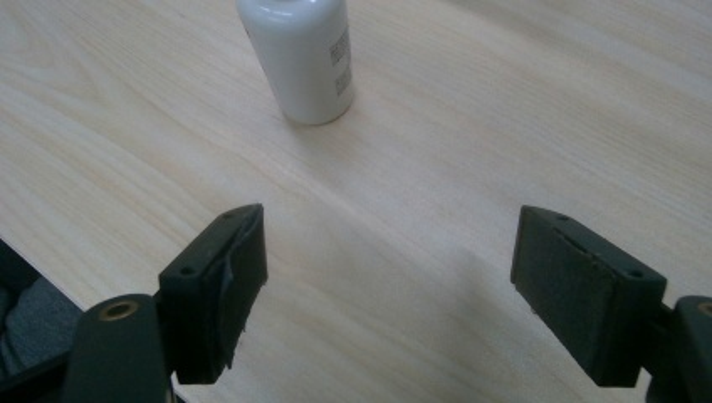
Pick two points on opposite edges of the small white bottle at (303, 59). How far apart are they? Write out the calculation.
Actual size: about 2.8 cm
Edges: (261, 63), (350, 56)
Apparent size = sqrt((350 - 261)^2 + (63 - 56)^2) = 89 px
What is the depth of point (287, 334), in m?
0.120
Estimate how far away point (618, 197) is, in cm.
12.8
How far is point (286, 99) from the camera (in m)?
0.129
